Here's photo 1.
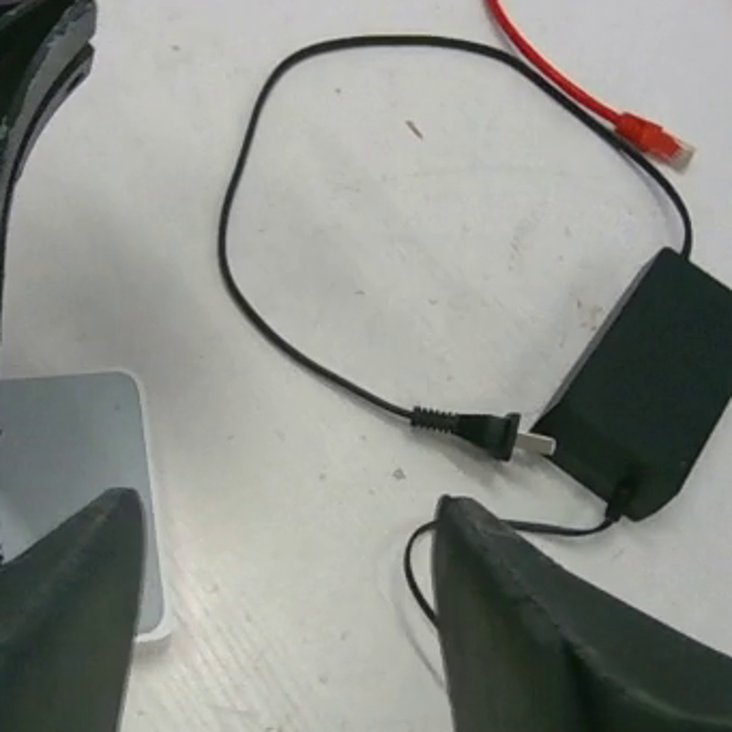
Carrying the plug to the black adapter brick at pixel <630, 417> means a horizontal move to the right in the frame.
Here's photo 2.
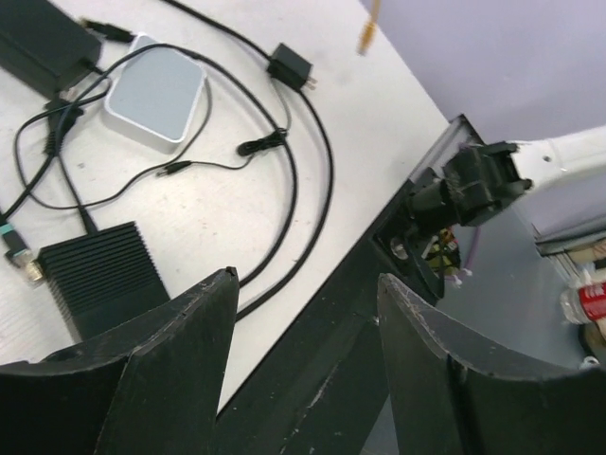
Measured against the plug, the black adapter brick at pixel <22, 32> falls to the left in the image.
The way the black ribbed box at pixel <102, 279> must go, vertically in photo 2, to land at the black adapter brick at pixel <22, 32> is up.
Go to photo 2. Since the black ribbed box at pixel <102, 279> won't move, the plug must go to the left in the image to meet it.
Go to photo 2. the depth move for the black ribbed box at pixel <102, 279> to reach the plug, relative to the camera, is farther
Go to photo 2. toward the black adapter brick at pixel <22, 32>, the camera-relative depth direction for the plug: closer
